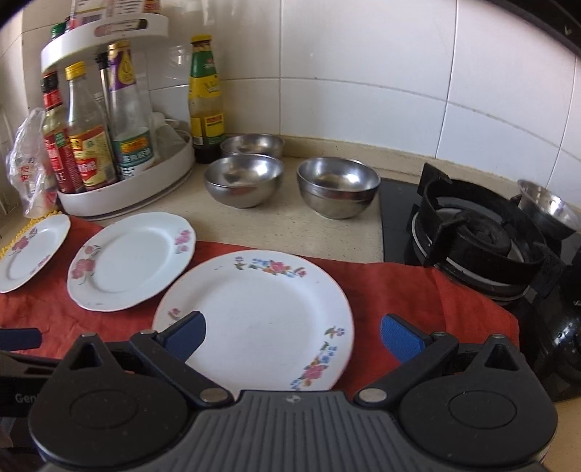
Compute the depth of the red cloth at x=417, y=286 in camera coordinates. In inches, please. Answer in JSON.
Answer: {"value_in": 10.0}
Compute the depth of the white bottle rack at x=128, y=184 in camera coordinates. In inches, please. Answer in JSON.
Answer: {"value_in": 13.5}
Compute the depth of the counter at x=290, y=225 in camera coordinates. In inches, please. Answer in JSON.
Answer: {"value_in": 13.9}
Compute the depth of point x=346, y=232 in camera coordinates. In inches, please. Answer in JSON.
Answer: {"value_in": 13.5}
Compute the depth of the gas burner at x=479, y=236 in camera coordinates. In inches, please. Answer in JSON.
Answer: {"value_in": 11.9}
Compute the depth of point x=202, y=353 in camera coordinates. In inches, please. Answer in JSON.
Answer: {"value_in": 7.9}
